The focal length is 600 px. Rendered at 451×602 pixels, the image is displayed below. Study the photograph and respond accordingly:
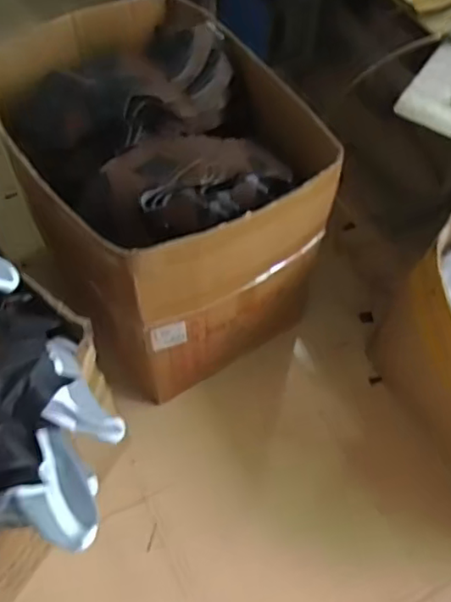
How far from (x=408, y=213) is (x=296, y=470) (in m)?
1.012

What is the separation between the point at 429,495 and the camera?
143.2cm

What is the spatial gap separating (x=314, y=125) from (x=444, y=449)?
33.07 inches

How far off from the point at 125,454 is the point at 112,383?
0.560 feet

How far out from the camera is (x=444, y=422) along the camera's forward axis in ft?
4.708

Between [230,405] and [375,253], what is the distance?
2.013 feet

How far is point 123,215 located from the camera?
3.835 ft

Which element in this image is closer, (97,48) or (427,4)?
(427,4)

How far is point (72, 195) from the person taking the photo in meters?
1.243

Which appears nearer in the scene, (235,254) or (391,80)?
(235,254)

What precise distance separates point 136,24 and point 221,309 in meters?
0.688

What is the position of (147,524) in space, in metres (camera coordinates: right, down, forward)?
(-0.179, 0.513, 1.384)

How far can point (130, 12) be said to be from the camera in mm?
1408

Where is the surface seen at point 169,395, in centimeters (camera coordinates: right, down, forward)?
(-13.5, 23.0, 146.9)

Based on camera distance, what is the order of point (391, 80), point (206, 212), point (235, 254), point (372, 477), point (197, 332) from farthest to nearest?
point (391, 80)
point (372, 477)
point (197, 332)
point (235, 254)
point (206, 212)

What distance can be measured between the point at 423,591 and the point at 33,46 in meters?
1.500

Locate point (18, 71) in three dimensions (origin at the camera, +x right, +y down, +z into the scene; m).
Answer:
(-0.441, -0.490, 1.343)

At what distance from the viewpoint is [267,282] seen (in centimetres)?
132.0

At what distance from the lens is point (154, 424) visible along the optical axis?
1.473 meters

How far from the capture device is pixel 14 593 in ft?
4.162

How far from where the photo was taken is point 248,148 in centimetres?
124.9

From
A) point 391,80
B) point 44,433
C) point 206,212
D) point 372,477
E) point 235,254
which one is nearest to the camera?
point 44,433

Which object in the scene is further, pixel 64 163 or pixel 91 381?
pixel 64 163
